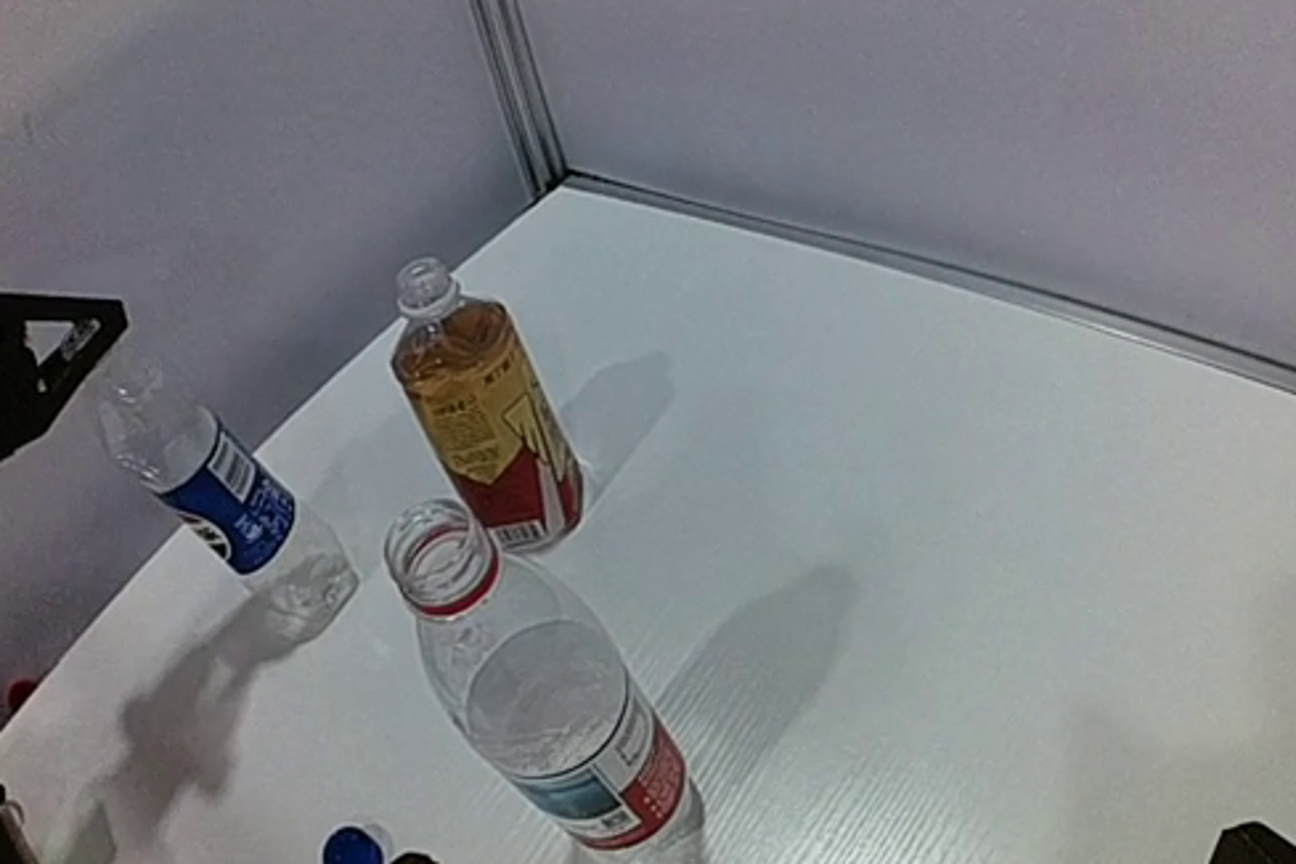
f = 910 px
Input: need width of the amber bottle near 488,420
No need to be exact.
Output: It's about 71 millimeters across.
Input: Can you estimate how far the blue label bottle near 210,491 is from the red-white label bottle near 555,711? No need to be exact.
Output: Estimated: 272 millimeters.
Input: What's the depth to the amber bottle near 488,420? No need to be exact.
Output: I'd say 486 millimeters.
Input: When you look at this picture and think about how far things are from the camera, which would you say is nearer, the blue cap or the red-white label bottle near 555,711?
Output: Should be the red-white label bottle.
